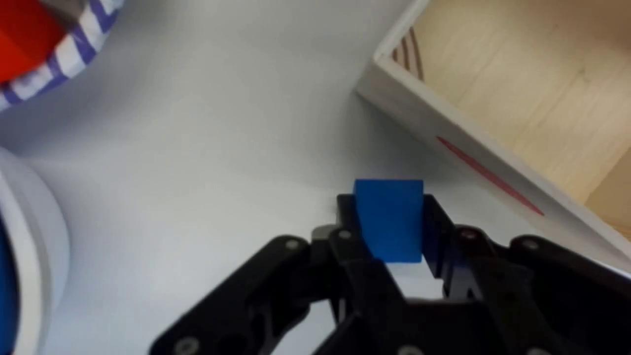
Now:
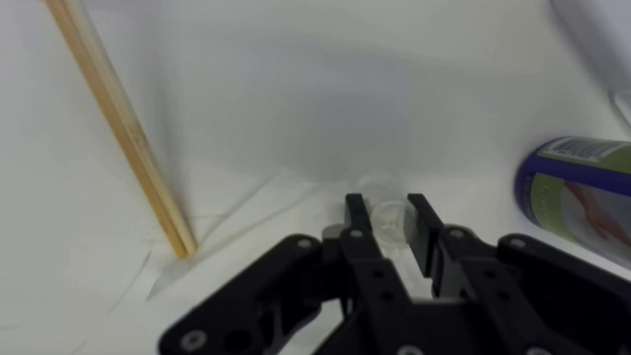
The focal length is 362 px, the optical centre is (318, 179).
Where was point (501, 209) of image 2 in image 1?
out of view
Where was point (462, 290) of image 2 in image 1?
on the gripper
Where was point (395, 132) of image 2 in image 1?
out of view
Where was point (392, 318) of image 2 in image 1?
on the gripper
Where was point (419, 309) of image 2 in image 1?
on the gripper
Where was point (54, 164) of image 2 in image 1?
out of view
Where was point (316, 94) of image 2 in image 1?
out of view
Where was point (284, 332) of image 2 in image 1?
on the gripper
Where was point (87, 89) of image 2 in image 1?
out of view
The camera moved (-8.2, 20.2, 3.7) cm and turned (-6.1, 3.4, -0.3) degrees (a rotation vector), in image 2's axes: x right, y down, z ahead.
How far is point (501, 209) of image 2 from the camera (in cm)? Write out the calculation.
In image 1: out of view, so can't triangulate
Depth: about 19.4 cm
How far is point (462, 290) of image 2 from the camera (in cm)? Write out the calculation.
In image 1: it moves with the camera, so can't triangulate
Depth: about 10.0 cm
